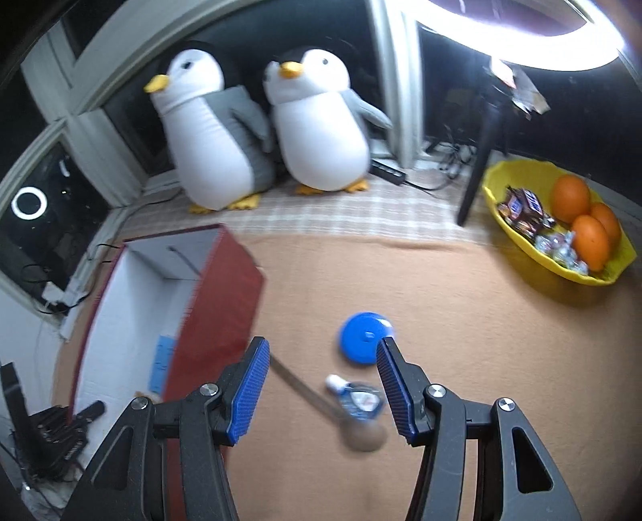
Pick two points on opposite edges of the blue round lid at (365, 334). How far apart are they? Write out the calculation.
Real span ≈ 5.0 cm
Opposite edges: (349, 359), (378, 314)
Apparent span = √((378 − 349)² + (359 − 314)²) = 54 px
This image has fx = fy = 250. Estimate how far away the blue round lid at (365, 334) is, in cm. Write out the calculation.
Distance from the camera = focal length × real span / apparent span = 250 × 5.0 / 54 = 23.1 cm
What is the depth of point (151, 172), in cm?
53.9
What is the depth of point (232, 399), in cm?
7.2
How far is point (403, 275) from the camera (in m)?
0.258
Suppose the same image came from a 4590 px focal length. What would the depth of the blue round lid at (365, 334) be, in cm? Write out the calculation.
Distance from the camera = focal length × real span / apparent span = 4590 × 5.0 / 54 = 425.0 cm
